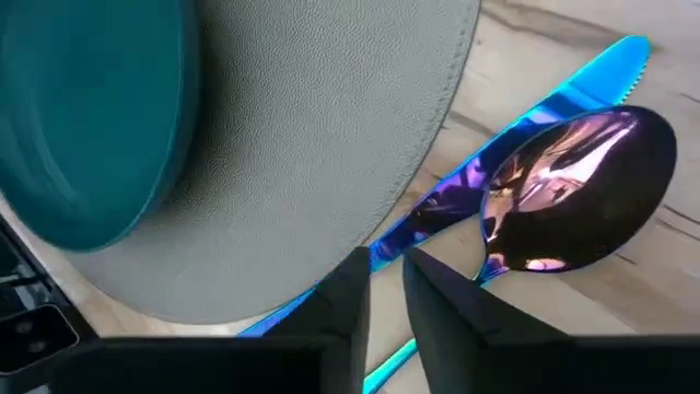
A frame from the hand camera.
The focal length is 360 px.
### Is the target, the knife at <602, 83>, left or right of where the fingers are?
Right.

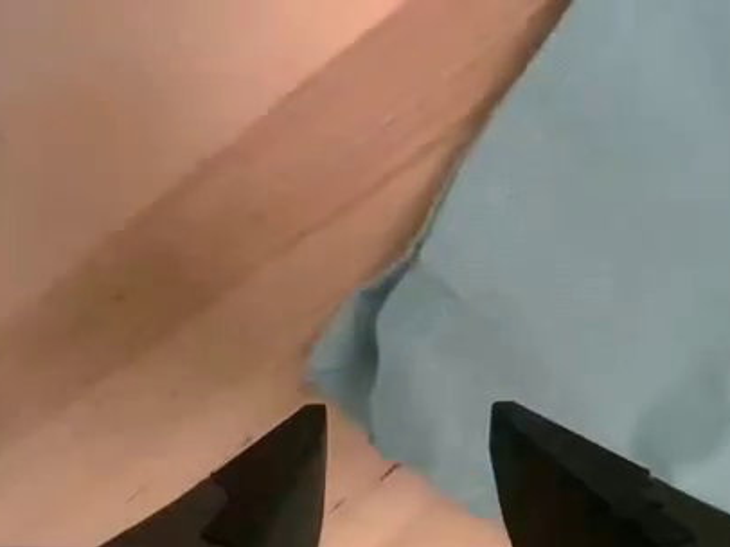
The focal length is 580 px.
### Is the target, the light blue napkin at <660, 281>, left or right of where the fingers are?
Right.

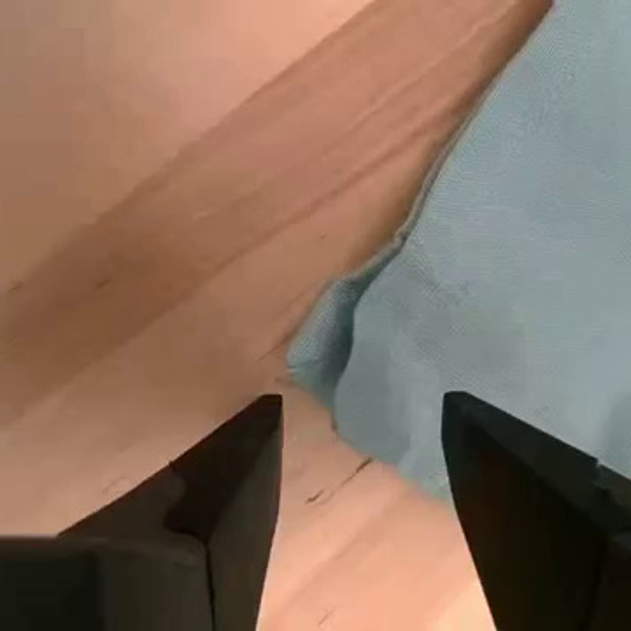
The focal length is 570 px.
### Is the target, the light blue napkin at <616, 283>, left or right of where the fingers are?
Right.

